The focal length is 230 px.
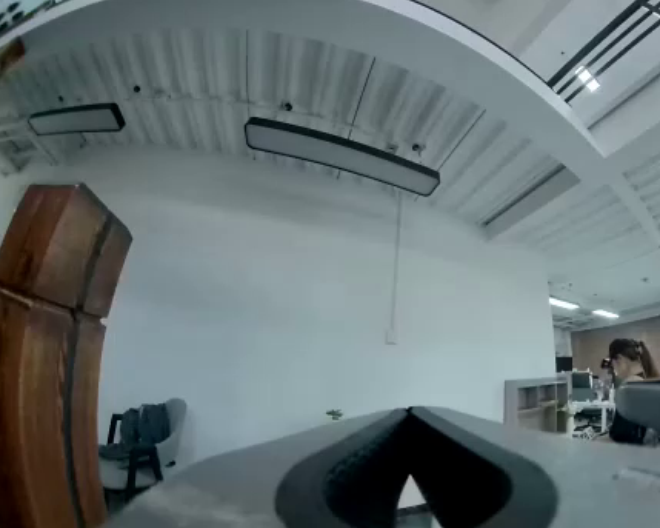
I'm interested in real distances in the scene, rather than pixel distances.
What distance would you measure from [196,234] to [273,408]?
49.67 inches

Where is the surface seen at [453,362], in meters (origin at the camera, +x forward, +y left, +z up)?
(1.488, -0.911, -0.763)

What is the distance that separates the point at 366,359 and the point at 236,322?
873 millimetres

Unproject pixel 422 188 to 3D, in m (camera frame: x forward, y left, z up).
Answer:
(1.368, -0.566, 0.498)

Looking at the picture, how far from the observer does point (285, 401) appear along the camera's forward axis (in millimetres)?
1307

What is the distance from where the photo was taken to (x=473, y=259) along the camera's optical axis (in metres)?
1.89

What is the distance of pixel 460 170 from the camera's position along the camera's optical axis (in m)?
1.54

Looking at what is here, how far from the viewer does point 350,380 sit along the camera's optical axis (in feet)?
4.55

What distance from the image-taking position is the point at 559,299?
2.53 metres

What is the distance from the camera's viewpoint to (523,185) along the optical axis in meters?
1.42

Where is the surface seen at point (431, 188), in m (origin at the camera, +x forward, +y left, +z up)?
(1.345, -0.621, 0.499)

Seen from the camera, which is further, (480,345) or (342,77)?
(480,345)

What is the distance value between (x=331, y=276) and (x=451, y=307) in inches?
39.38

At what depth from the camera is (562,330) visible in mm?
4038

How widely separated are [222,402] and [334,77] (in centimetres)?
199.1

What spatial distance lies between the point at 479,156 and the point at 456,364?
1.61 metres

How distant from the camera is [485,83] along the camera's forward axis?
30.75 inches

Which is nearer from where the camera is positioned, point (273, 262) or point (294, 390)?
point (294, 390)

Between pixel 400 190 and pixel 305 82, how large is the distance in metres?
1.15

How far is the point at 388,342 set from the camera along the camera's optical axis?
149.8cm

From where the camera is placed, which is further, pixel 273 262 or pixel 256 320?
pixel 273 262
